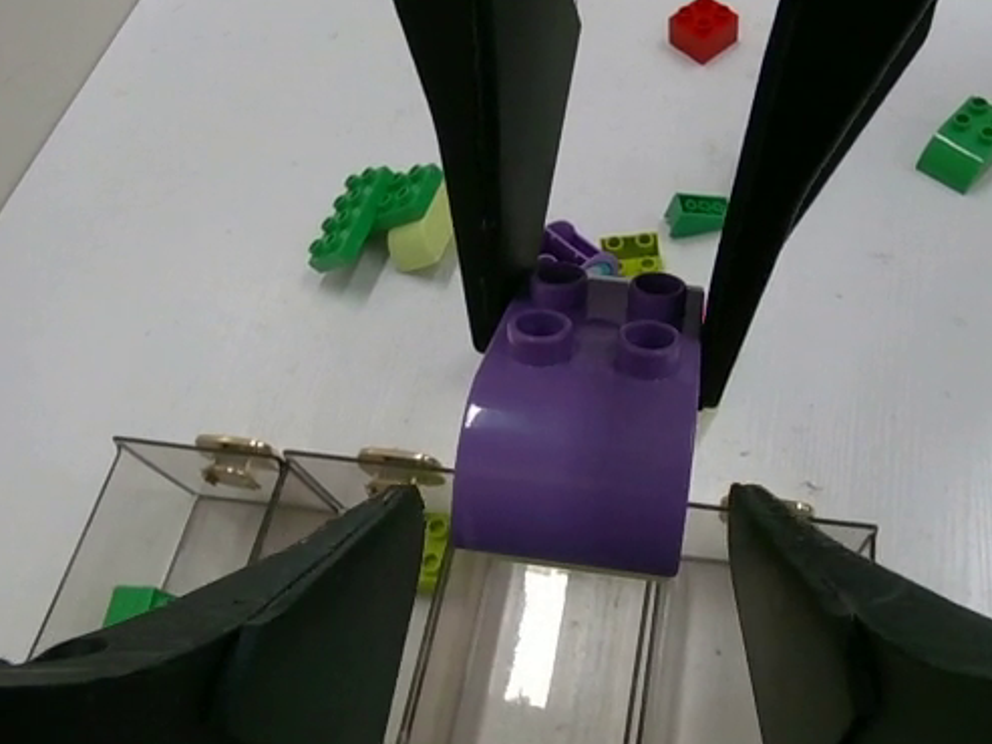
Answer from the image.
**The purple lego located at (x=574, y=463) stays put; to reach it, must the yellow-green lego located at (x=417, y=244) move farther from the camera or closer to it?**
closer

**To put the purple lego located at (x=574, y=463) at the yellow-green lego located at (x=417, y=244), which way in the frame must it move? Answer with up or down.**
up

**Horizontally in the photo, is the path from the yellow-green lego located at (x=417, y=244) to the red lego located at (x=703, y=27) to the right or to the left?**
right

